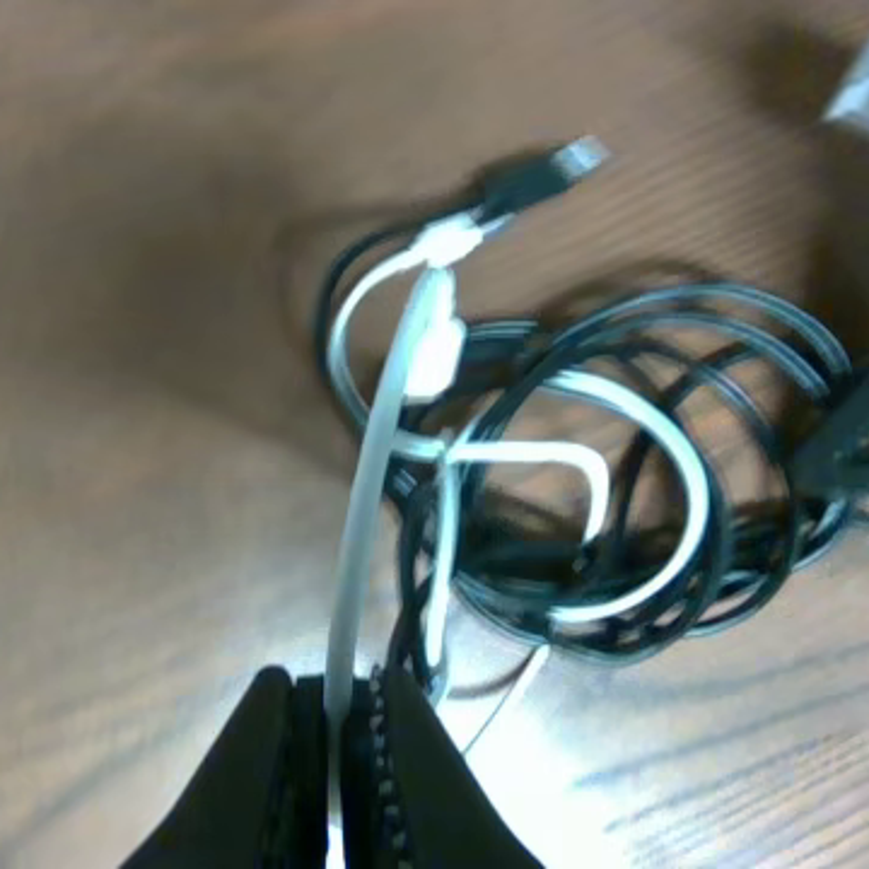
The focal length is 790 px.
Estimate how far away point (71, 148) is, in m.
0.252
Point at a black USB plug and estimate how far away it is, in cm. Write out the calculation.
Pixel: (532, 179)
Edges: (481, 201), (599, 148)
Apparent size = √((599 − 481)² + (201 − 148)²) = 129 px
Real size ≈ 4.5 cm
Distance = focal length × real size ÷ apparent size = 790 × 4.5 ÷ 129 = 27.6 cm
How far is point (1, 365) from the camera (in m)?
0.245
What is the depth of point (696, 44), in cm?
26.4
